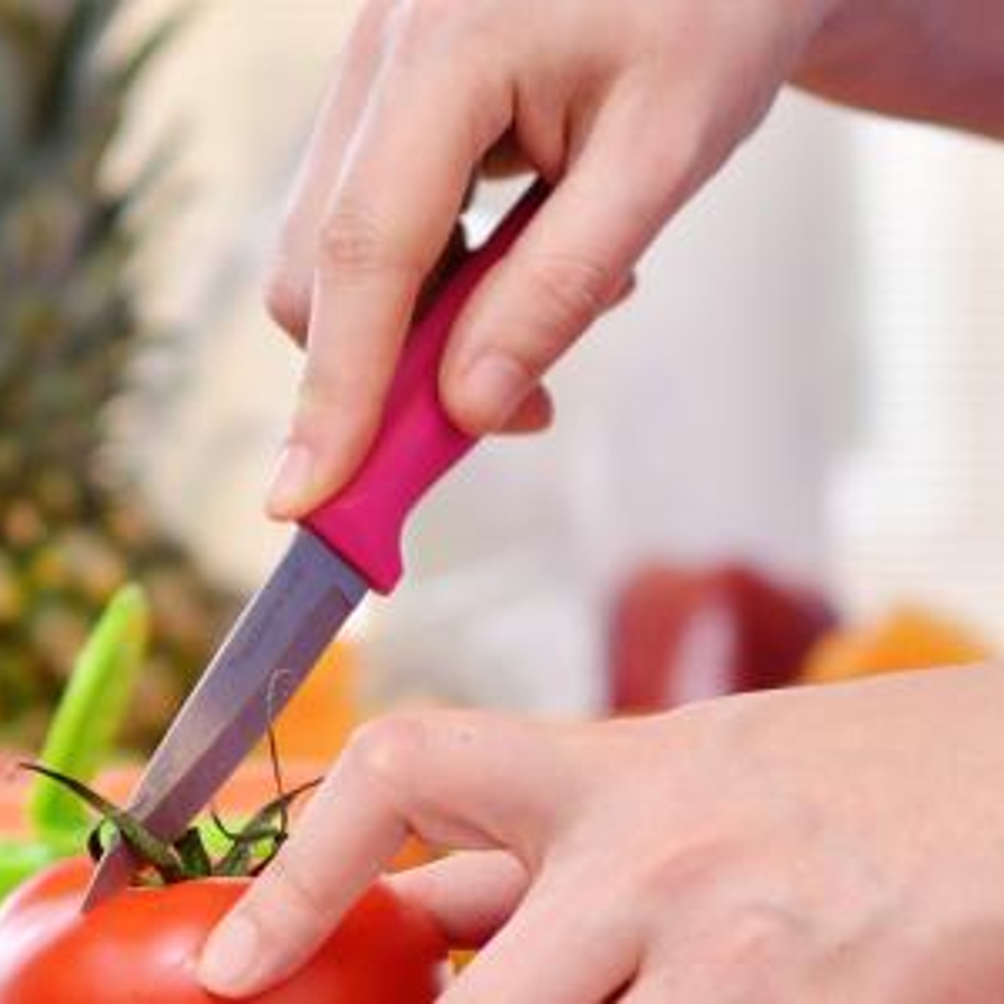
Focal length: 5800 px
**what is distance of the pink knife handle seen at [409, 420] to the camera
Report lengths in metres. Return JSON.**
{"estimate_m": 1.23}

**Compute the depth of the metal knife blade seen at [239, 697] in camera coordinates. Report lengths in metres. Return JSON.**
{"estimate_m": 1.23}

**Is it the point at [998, 81] or the point at [624, 784] that's farther from the camera? Return JSON.**
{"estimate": "point at [998, 81]"}

